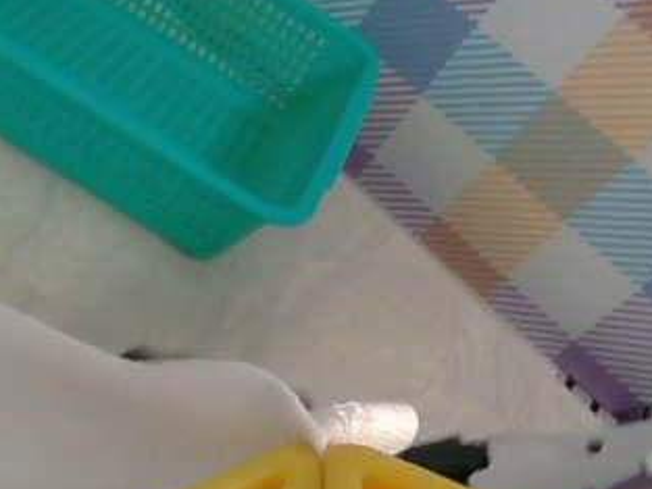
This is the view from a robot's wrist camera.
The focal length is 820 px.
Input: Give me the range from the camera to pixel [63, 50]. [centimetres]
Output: Maybe 66.1 cm.
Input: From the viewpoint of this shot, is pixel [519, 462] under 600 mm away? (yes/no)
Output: Yes
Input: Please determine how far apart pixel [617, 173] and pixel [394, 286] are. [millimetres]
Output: It comes to 214 mm.
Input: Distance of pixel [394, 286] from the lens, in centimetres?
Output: It's roughly 69.3 cm from the lens.
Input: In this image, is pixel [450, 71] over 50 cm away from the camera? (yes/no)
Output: Yes
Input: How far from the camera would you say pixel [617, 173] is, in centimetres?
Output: About 69.7 cm.
